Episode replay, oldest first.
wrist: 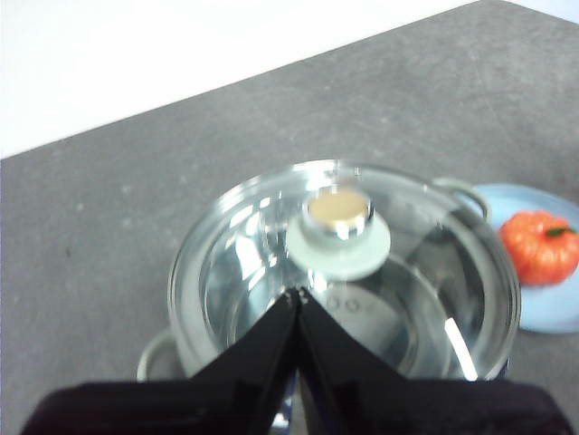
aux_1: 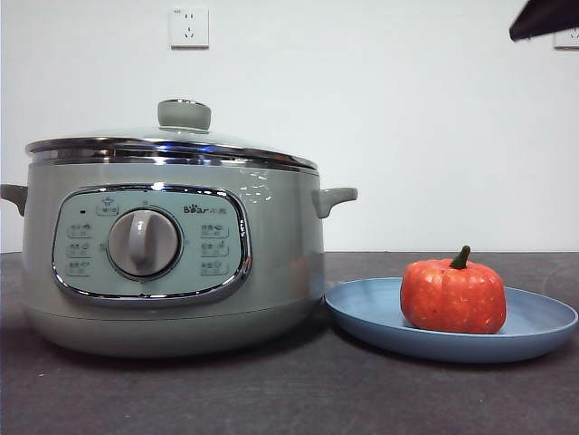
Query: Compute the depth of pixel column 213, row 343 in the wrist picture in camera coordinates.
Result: around 27.5 cm
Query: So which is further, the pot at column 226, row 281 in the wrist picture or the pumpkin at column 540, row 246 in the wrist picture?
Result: the pumpkin
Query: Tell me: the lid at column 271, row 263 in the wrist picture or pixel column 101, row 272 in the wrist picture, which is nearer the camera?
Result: the lid at column 271, row 263 in the wrist picture
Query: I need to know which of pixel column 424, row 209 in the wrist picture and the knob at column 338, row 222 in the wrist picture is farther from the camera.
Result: pixel column 424, row 209 in the wrist picture
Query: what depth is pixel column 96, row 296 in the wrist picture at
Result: around 46.8 cm
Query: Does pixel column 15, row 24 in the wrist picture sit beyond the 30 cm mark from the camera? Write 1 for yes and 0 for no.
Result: 1
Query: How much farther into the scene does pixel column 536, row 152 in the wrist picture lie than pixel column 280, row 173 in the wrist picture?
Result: around 21.5 cm
